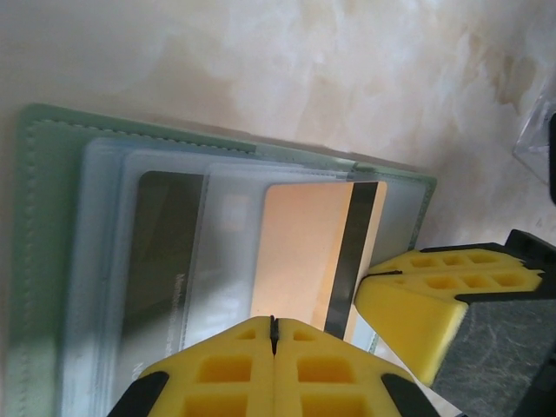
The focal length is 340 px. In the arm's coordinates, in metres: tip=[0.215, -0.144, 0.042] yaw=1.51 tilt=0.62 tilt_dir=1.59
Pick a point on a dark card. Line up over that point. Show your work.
Dark card: at (160, 252)
Spot straight below the gripper: (236, 296)
Offset right in the image ≈ -0.021 m
Offset up in the image ≈ 0.023 m
Image right, in the arm's axes = (cos(yaw), sin(yaw)) = (cos(1.51), sin(1.51)) = (0.061, 0.998)
Image up, in the arm's axes = (-sin(yaw), cos(yaw)) = (-0.998, 0.061)
Move = offset right × image right + offset up × image up = -0.021 × (0.061, 0.998) + 0.023 × (-0.998, 0.061) = (-0.024, -0.020) m
Target = tip + move = (0.215, -0.144) + (-0.024, -0.020) = (0.191, -0.164) m
Distance to move = √((-0.024)² + (-0.020)²) = 0.031 m
Lined up before moving (within 0.02 m)? 0.031 ≥ 0.02, so no
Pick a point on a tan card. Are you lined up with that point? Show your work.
Tan card: at (304, 252)
Spot straight below the gripper: (236, 296)
Offset right in the image ≈ 0.028 m
Offset up in the image ≈ 0.007 m
Image right, in the arm's axes = (cos(yaw), sin(yaw)) = (cos(1.51), sin(1.51)) = (0.061, 0.998)
Image up, in the arm's axes = (-sin(yaw), cos(yaw)) = (-0.998, 0.061)
Move = offset right × image right + offset up × image up = 0.028 × (0.061, 0.998) + 0.007 × (-0.998, 0.061) = (-0.005, 0.028) m
Target = tip + move = (0.215, -0.144) + (-0.005, 0.028) = (0.210, -0.116) m
Distance to move = √((-0.005)² + 0.028²) = 0.028 m
Lined up (within 0.02 m)? 0.028 ≥ 0.02, so no
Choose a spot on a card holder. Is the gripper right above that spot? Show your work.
Card holder: at (52, 217)
Spot straight below the gripper: (236, 296)
Offset right in the image ≈ -0.043 m
Offset up in the image ≈ 0.035 m
Image right, in the arm's axes = (cos(yaw), sin(yaw)) = (cos(1.51), sin(1.51)) = (0.061, 0.998)
Image up, in the arm's axes = (-sin(yaw), cos(yaw)) = (-0.998, 0.061)
Move = offset right × image right + offset up × image up = -0.043 × (0.061, 0.998) + 0.035 × (-0.998, 0.061) = (-0.038, -0.041) m
Target = tip + move = (0.215, -0.144) + (-0.038, -0.041) = (0.177, -0.185) m
Distance to move = √((-0.038)² + (-0.041)²) = 0.056 m
Lined up (within 0.02 m)? 0.056 ≥ 0.02, so no
